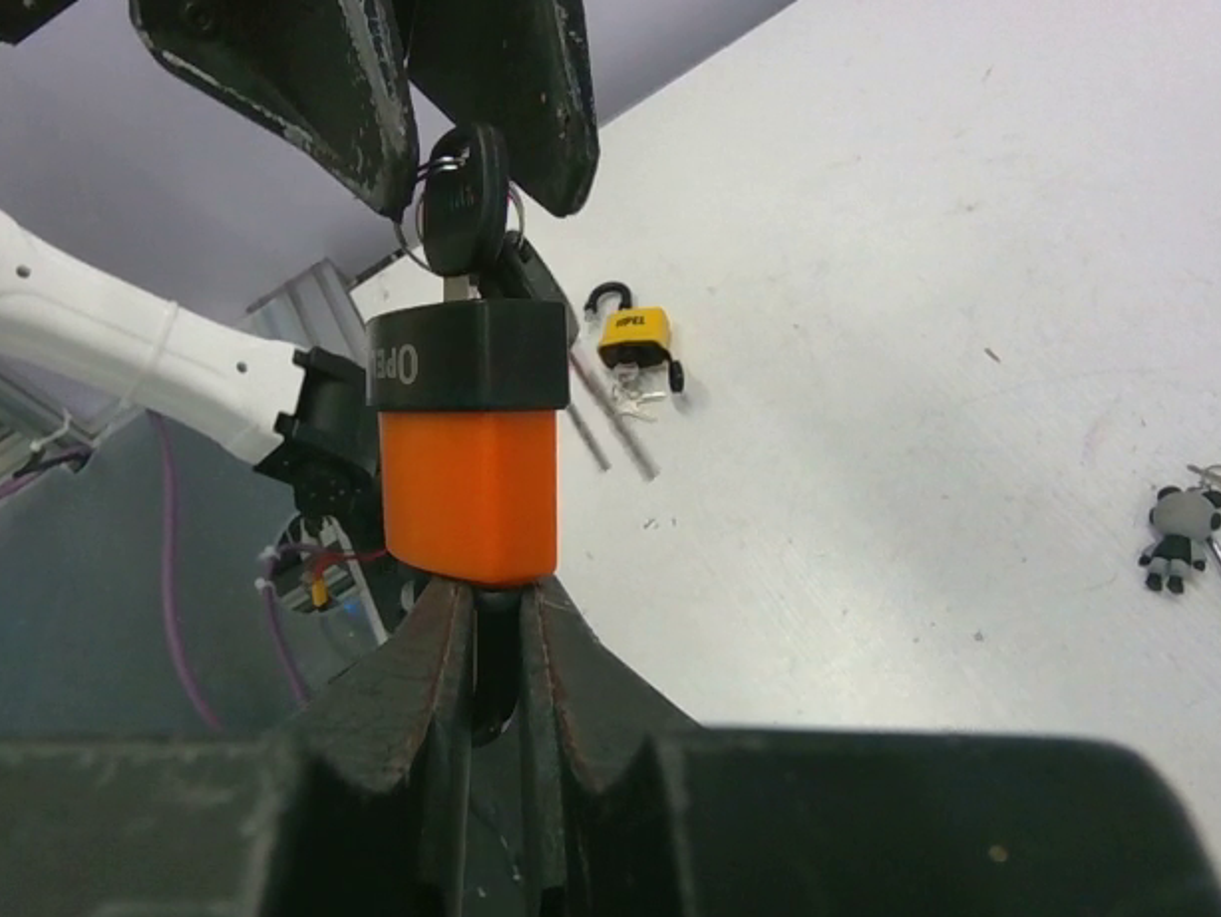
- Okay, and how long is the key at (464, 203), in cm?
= 2.4
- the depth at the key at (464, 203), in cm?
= 13.3
